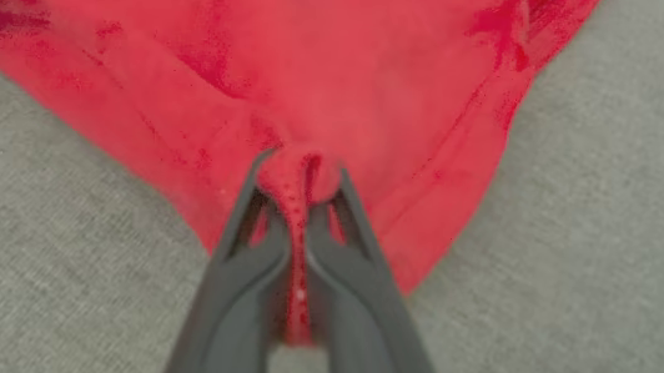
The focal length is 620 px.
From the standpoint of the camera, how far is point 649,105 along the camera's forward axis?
243mm

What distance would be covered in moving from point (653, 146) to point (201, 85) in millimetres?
168

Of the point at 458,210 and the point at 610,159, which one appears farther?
the point at 610,159

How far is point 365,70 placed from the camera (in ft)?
0.650

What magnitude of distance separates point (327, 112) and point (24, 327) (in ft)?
0.337

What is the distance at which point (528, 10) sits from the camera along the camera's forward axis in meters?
0.246

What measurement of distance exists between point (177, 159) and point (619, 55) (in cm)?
18.9

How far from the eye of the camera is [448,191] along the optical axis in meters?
0.189

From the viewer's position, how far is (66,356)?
15.9cm

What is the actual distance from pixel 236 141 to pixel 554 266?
109 millimetres

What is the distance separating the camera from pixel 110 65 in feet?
0.604

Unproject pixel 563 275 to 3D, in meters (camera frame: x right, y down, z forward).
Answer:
(0.072, 0.027, 0.199)

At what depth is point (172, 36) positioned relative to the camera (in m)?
0.196

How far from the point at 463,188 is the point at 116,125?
108 millimetres

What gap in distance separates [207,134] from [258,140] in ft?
0.055

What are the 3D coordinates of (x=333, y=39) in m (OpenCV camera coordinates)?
(0.000, -0.049, 0.199)

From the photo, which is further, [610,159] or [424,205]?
[610,159]

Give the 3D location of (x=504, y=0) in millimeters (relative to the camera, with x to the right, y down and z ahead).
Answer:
(69, -75, 243)

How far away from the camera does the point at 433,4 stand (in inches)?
9.21

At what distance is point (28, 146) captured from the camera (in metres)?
0.181
